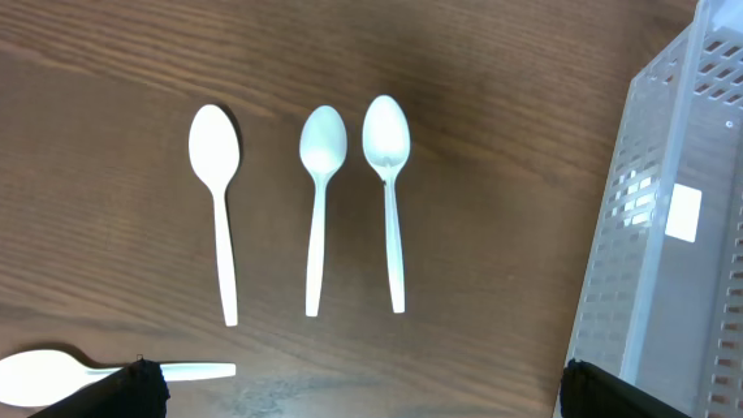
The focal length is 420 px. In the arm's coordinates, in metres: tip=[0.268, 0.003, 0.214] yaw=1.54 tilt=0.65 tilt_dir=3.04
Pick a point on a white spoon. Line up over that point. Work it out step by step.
White spoon: at (38, 376)
Going straight down, the gripper lands at: (338, 337)
Gap right in the picture ≈ -0.214 m
Gap up in the picture ≈ -0.030 m
Picture right, in the arm's axes = (cos(yaw), sin(yaw)) = (cos(1.54), sin(1.54)) = (0.031, 1.000)
Picture up, in the arm's axes = (-sin(yaw), cos(yaw)) = (-1.000, 0.031)
Move = gap right × picture right + gap up × picture up = -0.214 × (0.031, 1.000) + (-0.030) × (-1.000, 0.031) = (0.023, -0.215) m
Goal = tip + move = (0.268, 0.003) + (0.023, -0.215) = (0.291, -0.212) m
Distance to move = √(0.023² + (-0.215)²) = 0.216 m
Lined up already (within 0.02 m)? 0.216 ≥ 0.02, so no
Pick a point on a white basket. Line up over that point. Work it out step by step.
White basket: at (672, 327)
Going straight down, the gripper lands at: (338, 337)
Gap right in the picture ≈ 0.259 m
Gap up in the picture ≈ 0.008 m
Picture right, in the arm's axes = (cos(yaw), sin(yaw)) = (cos(1.54), sin(1.54)) = (0.031, 1.000)
Picture up, in the arm's axes = (-sin(yaw), cos(yaw)) = (-1.000, 0.031)
Move = gap right × picture right + gap up × picture up = 0.259 × (0.031, 1.000) + 0.008 × (-1.000, 0.031) = (0.000, 0.259) m
Goal = tip + move = (0.268, 0.003) + (0.000, 0.259) = (0.268, 0.262) m
Distance to move = √(0.000² + 0.259²) = 0.259 m
Lined up already (within 0.02 m)? 0.259 ≥ 0.02, so no
